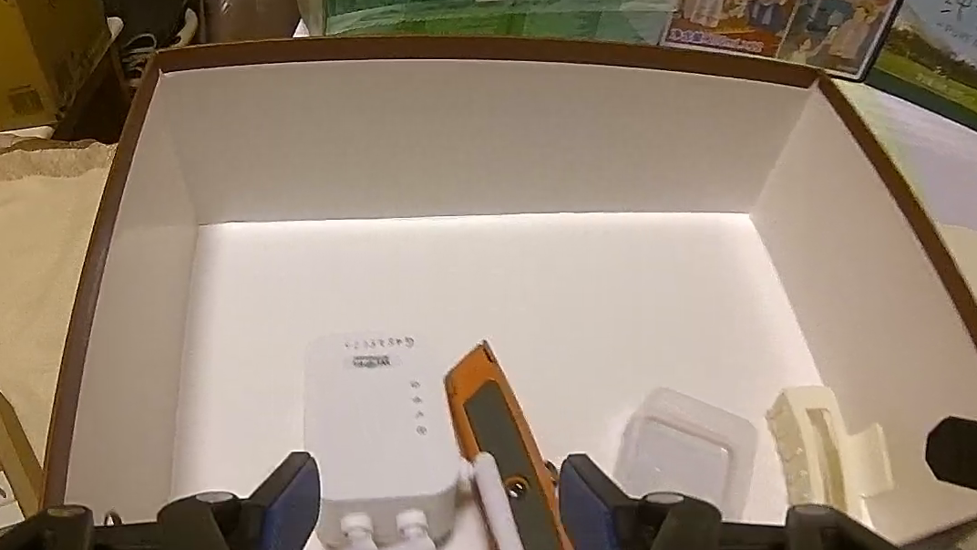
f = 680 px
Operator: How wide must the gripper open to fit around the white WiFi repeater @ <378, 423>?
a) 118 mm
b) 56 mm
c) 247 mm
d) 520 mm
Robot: b
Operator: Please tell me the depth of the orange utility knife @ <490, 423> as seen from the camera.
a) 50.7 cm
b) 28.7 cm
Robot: b
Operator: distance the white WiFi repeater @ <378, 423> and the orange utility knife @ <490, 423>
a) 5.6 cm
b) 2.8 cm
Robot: a
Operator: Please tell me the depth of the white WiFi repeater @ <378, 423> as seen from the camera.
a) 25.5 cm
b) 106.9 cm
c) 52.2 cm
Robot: a
